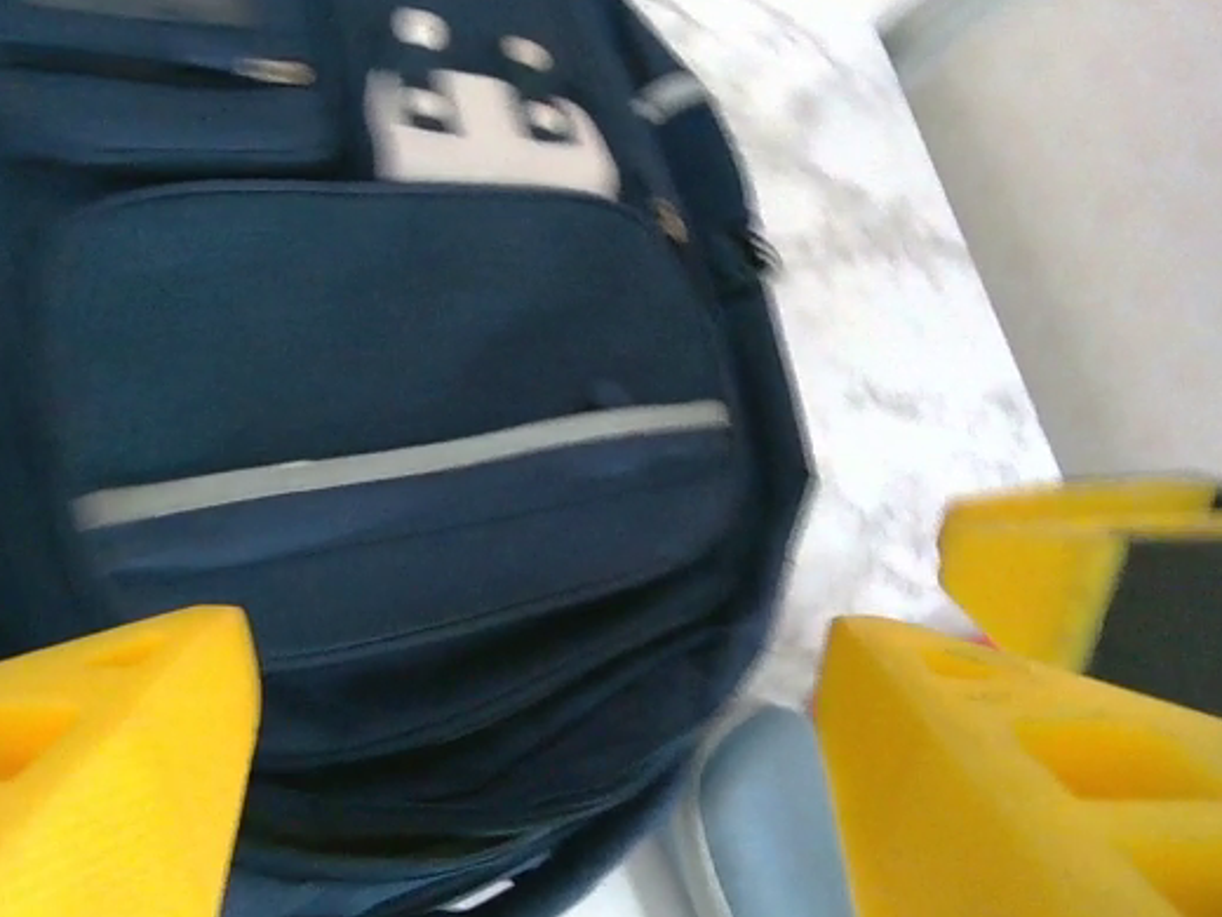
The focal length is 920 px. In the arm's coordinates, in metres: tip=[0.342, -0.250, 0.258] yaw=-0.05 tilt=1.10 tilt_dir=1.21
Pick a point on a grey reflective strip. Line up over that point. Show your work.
Grey reflective strip: pixel (116, 506)
Spot straight below the gripper: (169, 778)
Gap right in the image ≈ -0.027 m
Gap up in the image ≈ 0.068 m
Image right, in the arm's axes = (cos(yaw), sin(yaw)) = (cos(-0.05), sin(-0.05)) = (0.999, -0.050)
Image up, in the arm's axes = (-sin(yaw), cos(yaw)) = (0.050, 0.999)
Move = gap right × image right + gap up × image up = -0.027 × (0.999, -0.050) + 0.068 × (0.050, 0.999) = (-0.024, 0.069) m
Goal = tip + move = (0.342, -0.250) + (-0.024, 0.069) = (0.318, -0.181) m
Length of the move = √((-0.024)² + 0.069²) = 0.073 m
Lined up before the move (within 0.02 m)? 0.073 ≥ 0.02, so no
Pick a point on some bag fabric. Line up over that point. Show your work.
Bag fabric: pixel (266, 243)
Spot straight below the gripper: (169, 778)
Gap right in the image ≈ -0.002 m
Gap up in the image ≈ 0.164 m
Image right, in the arm's axes = (cos(yaw), sin(yaw)) = (cos(-0.05), sin(-0.05)) = (0.999, -0.050)
Image up, in the arm's axes = (-sin(yaw), cos(yaw)) = (0.050, 0.999)
Move = gap right × image right + gap up × image up = -0.002 × (0.999, -0.050) + 0.164 × (0.050, 0.999) = (0.006, 0.164) m
Goal = tip + move = (0.342, -0.250) + (0.006, 0.164) = (0.348, -0.086) m
Length of the move = √(0.006² + 0.164²) = 0.164 m
Lined up before the move (within 0.02 m)? 0.164 ≥ 0.02, so no
